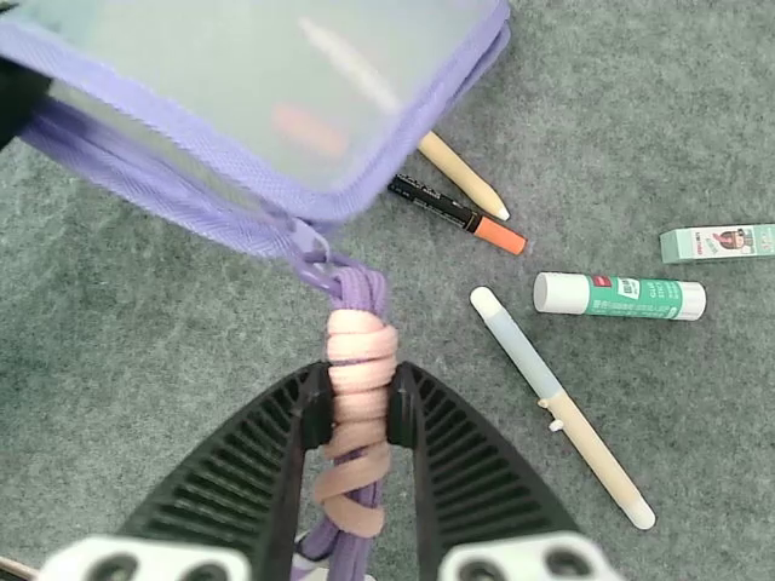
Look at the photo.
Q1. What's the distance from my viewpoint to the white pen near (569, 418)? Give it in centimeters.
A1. It's 25.8 cm away.

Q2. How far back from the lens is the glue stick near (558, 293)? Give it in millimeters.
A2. 258 mm or so.

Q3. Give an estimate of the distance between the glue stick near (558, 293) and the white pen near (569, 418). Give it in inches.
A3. Close to 2.3 in.

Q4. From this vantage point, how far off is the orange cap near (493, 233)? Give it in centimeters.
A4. Around 26.9 cm.

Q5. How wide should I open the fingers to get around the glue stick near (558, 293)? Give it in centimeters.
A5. Something like 1.8 cm.

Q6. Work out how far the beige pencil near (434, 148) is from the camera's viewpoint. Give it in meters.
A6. Maybe 0.272 m.

